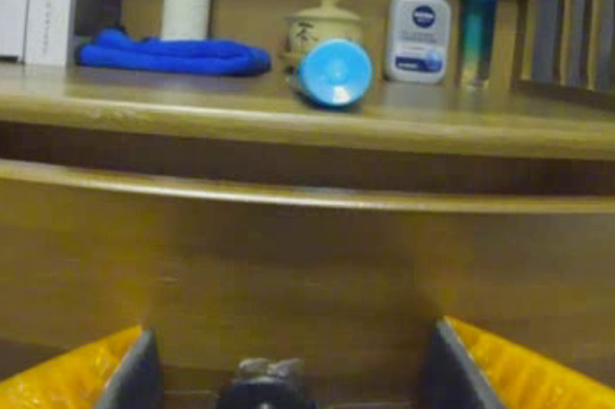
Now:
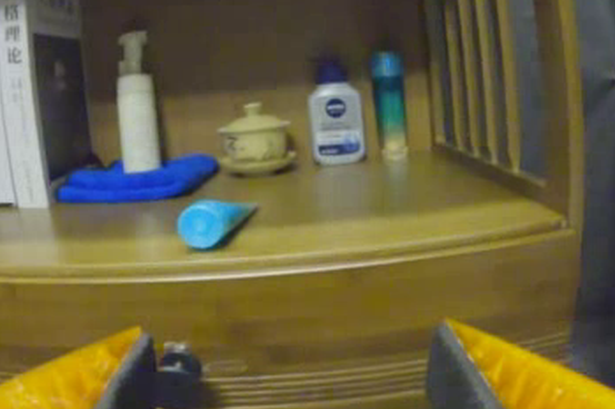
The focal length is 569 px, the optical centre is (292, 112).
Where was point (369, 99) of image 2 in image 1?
[456, 17]
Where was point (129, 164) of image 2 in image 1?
[170, 36]
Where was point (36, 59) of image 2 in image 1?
out of view
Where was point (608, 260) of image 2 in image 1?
out of view
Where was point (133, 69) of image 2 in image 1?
out of view
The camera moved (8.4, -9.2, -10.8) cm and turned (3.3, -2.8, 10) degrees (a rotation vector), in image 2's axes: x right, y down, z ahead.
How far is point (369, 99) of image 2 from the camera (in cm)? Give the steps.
In image 1: (456, 17)
Lens distortion: too large to triangulate
Estimated depth ≈ 67.5 cm
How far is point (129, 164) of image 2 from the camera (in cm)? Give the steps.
In image 1: (170, 36)
Lens distortion: too large to triangulate
Estimated depth ≈ 62.5 cm
